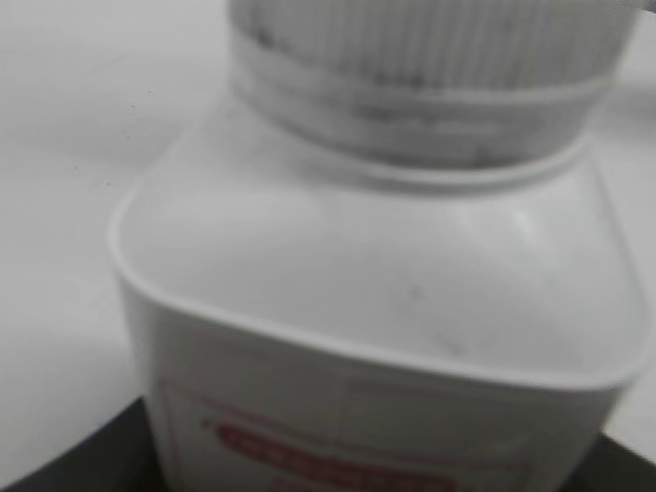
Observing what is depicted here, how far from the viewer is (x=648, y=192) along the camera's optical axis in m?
0.210

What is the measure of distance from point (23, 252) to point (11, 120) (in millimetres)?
93

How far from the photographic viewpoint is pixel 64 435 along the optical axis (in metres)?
0.115

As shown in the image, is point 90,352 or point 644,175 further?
point 644,175

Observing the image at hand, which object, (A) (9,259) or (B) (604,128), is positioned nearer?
(A) (9,259)

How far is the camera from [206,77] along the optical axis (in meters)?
0.269

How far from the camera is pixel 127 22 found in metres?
0.328

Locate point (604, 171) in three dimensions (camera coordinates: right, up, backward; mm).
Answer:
(121, 25, -224)

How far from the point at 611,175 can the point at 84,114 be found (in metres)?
0.234

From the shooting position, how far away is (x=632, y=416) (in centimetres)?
12.7

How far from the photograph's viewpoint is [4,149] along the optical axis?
0.667 ft

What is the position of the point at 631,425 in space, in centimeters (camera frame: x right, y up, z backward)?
(7.5, -4.8, -12.5)

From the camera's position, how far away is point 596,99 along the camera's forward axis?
284mm

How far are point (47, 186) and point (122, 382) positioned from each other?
9.6cm

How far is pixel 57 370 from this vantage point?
0.128 metres

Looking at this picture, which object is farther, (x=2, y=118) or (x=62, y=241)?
(x=2, y=118)
